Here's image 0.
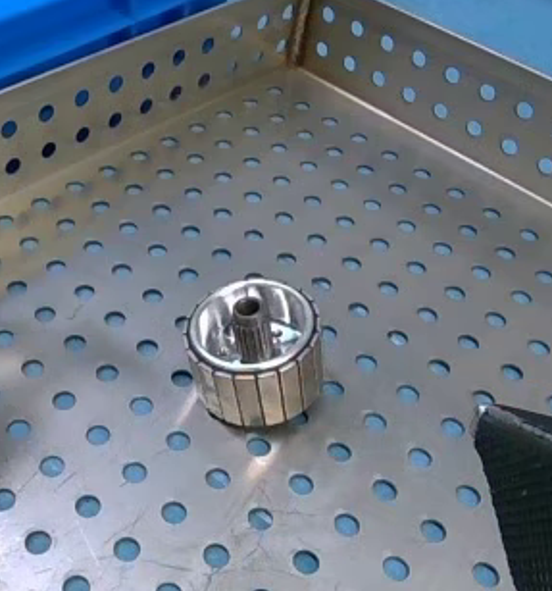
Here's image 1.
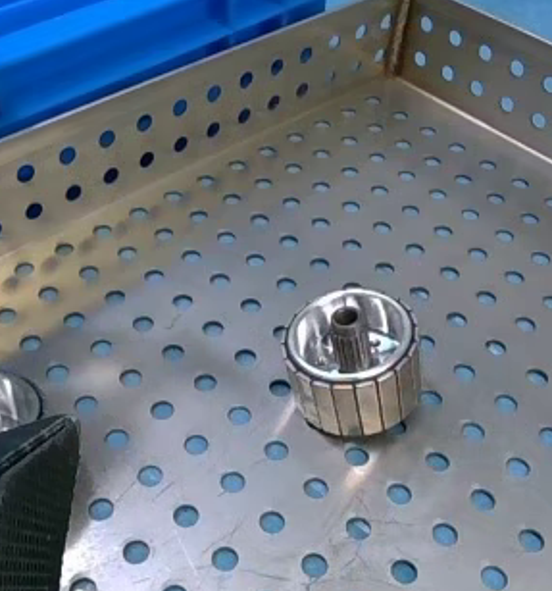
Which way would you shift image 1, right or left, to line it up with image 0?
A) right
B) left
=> B
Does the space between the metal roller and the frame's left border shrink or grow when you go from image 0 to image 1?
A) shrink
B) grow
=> B
